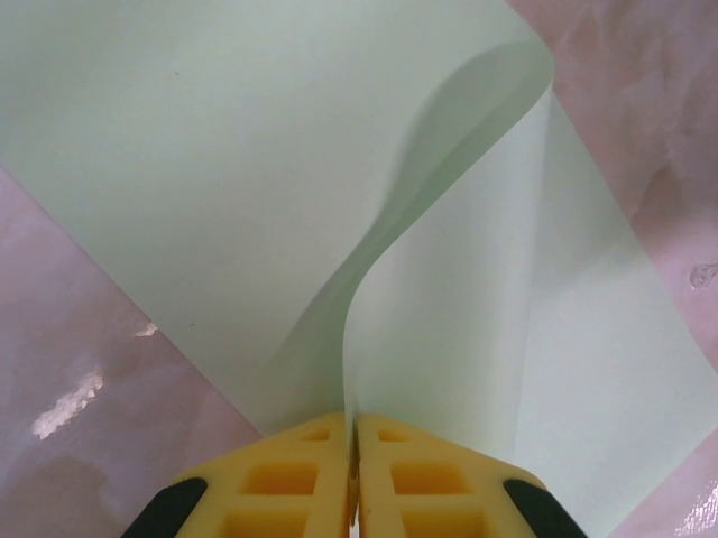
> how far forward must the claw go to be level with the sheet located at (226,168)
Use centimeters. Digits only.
1.3
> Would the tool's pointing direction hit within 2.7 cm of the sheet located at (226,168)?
nope
